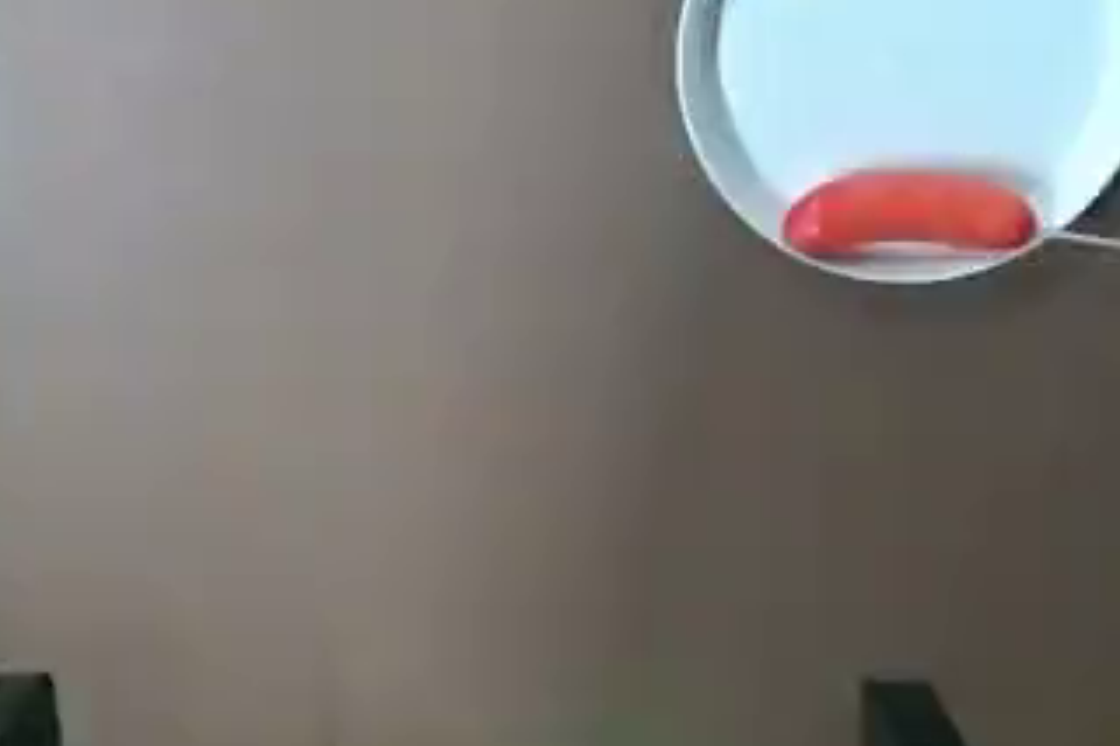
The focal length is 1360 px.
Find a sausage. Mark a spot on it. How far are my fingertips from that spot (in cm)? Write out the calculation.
Where the fingertips would meet: at (469, 691), depth ≈ 15.6 cm
Sausage: at (876, 208), depth ≈ 54.4 cm
Ahead = object depth − fingertip depth = 54.4 − 15.6 = 38.8 cm
Right of the fingertips ≈ 14.2 cm
Down from the fingertips ≈ -5.8 cm
Distance = √(ahead² + right² + down²) = √(38.8² + 14.2² + (-5.8)²) = 41.7 cm
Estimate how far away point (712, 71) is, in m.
0.556
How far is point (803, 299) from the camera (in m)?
0.582
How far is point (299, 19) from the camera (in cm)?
57.8
